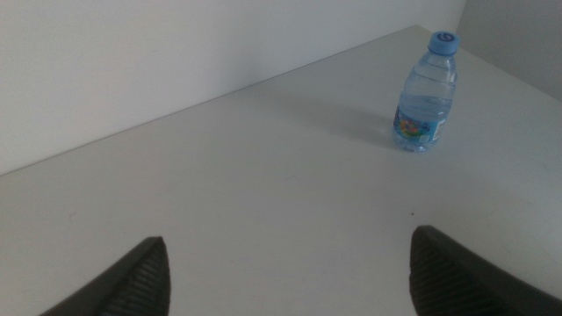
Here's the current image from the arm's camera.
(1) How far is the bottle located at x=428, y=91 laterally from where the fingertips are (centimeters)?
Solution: Approximately 17.7 cm to the right.
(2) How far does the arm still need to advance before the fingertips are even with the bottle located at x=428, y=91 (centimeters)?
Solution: Estimated 38.1 cm.
